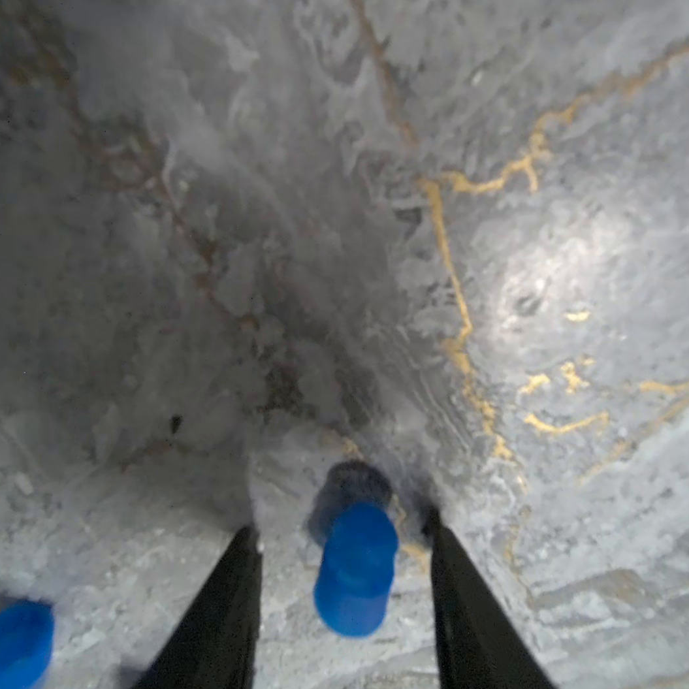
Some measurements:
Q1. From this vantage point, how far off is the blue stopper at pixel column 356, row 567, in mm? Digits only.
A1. 85

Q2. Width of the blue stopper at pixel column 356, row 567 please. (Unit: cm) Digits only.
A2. 1.4

